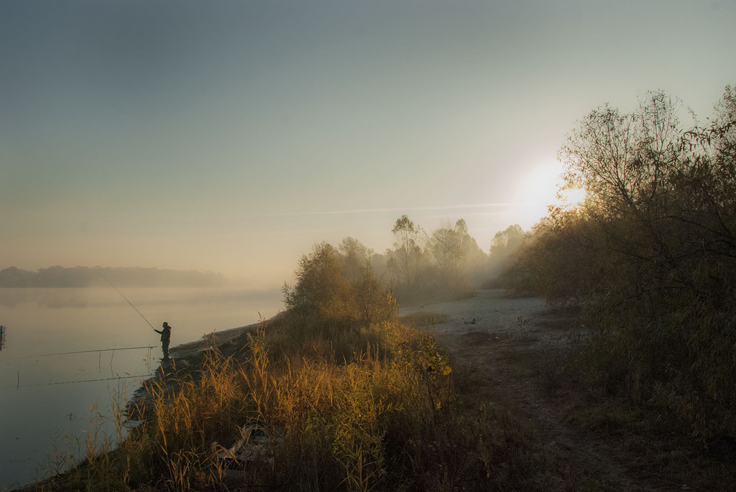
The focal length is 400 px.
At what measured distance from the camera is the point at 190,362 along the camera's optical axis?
61.1ft

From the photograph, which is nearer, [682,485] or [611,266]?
[682,485]

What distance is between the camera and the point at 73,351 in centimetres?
2545

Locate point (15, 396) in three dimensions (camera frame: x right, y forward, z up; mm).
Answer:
(-12363, 13969, -5286)

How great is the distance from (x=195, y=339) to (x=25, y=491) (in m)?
26.7

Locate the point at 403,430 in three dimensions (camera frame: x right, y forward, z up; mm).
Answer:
(521, 5820, -2697)

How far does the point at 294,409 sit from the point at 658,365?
18.8 feet

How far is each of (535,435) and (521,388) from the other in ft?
10.2

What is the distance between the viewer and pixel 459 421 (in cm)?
615

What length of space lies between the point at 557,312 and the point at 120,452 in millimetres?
19662

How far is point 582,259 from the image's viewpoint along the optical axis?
36.6ft

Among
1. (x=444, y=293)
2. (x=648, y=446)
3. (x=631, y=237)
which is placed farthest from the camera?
(x=444, y=293)

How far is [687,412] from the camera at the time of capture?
5289 mm

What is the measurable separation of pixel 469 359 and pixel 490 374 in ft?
6.59

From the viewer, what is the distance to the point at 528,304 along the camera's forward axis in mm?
28203

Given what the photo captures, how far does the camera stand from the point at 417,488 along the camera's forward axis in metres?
4.79

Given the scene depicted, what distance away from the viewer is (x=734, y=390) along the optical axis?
482cm

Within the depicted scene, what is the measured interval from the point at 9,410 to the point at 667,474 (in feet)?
53.4

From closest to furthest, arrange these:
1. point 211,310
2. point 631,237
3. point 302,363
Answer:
point 631,237 < point 302,363 < point 211,310

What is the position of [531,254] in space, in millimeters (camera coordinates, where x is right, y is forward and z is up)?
(7583, 18547, -377)

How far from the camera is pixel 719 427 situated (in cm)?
525

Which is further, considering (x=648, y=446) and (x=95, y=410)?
(x=95, y=410)

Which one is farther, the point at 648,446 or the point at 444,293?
the point at 444,293
